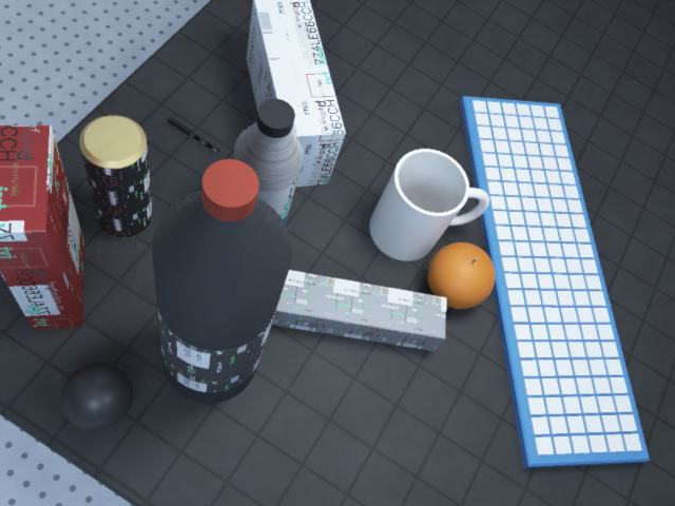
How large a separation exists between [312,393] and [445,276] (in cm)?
17.1

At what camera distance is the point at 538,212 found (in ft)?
2.536

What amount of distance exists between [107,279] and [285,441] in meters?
0.227

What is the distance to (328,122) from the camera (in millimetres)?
666

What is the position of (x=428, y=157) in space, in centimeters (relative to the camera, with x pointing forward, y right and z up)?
(67.9, 9.1, 9.5)

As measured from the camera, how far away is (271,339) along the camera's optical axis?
2.167 ft

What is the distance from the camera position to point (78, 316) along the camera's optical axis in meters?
0.607

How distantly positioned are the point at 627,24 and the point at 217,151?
623mm

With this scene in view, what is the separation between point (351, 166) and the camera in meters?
0.767

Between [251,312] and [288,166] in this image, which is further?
[288,166]

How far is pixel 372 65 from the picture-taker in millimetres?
837

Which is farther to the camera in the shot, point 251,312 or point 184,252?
point 251,312

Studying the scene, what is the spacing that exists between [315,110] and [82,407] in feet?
1.119

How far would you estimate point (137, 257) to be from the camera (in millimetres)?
670

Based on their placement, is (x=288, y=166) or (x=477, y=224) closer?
(x=288, y=166)

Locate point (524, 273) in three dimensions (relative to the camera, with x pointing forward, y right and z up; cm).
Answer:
(73.4, 20.1, -2.2)

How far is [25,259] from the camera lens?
0.496 m
